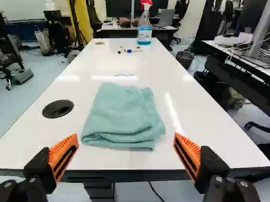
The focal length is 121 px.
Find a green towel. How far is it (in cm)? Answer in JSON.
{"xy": [124, 115], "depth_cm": 28.9}
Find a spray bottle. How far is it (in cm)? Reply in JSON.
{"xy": [145, 27], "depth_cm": 83.5}
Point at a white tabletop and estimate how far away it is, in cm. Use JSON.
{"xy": [79, 158], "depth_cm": 21.0}
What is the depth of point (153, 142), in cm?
23.7
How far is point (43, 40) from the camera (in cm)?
314.9
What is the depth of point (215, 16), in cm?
286.9
